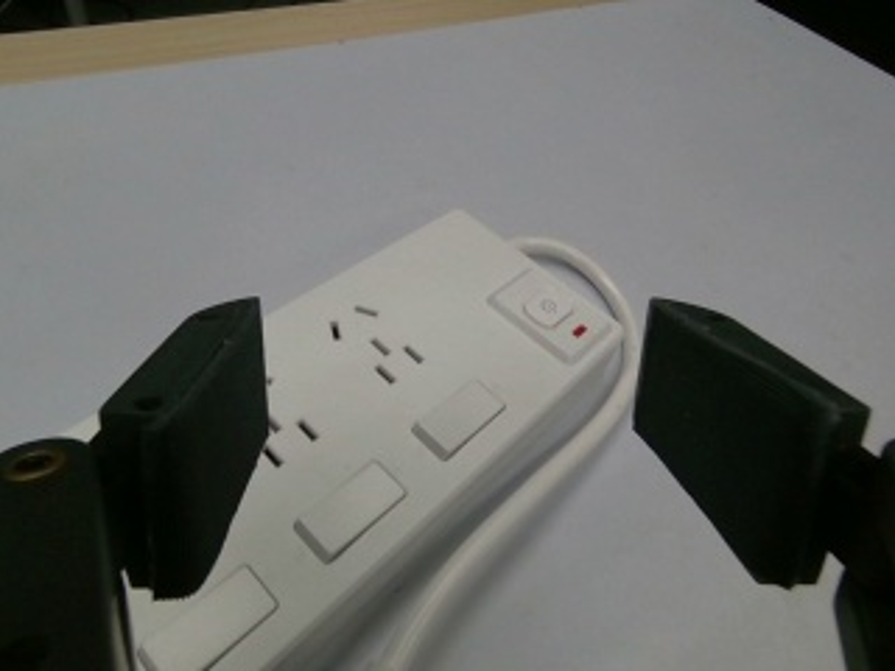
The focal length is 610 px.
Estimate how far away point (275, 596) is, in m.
0.148
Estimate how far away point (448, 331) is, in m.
0.209
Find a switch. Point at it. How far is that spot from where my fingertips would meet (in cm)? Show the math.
Where the fingertips would meet: at (468, 346), depth ≈ 11.2 cm
Switch: at (359, 504), depth ≈ 16.6 cm
Ahead = object depth - fingertip depth = 16.6 - 11.2 = 5.4 cm
Right of the fingertips ≈ -2.5 cm
Down from the fingertips ≈ 4.4 cm
Distance = sqrt(ahead^2 + right^2 + down^2) = sqrt(5.4^2 + (-2.5)^2 + 4.4^2) = 7.4 cm
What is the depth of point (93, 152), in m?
0.283
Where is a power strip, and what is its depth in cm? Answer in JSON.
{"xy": [437, 353], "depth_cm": 20.2}
